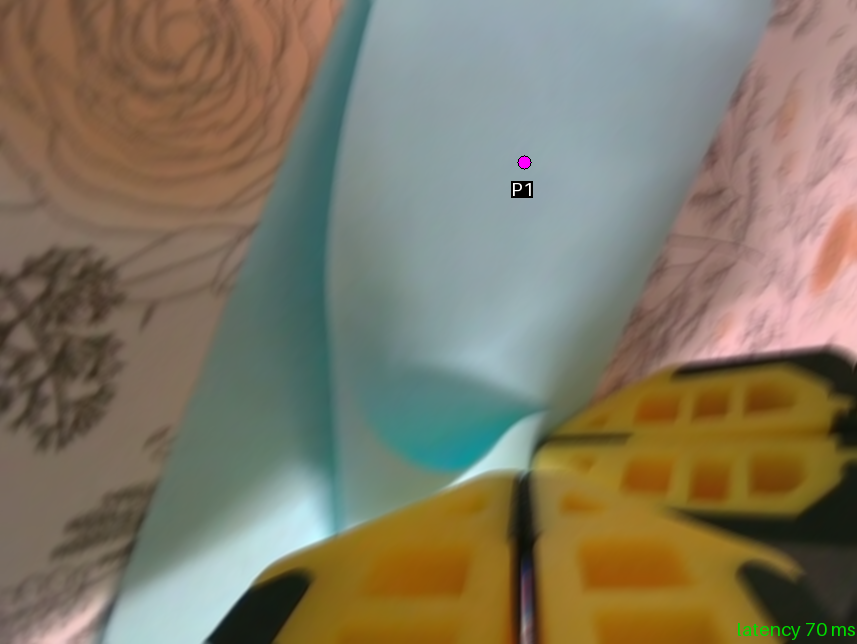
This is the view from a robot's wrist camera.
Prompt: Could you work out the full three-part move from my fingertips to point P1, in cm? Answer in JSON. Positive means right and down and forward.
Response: {"right_cm": 0.0, "down_cm": -4.2, "forward_cm": 3.5}

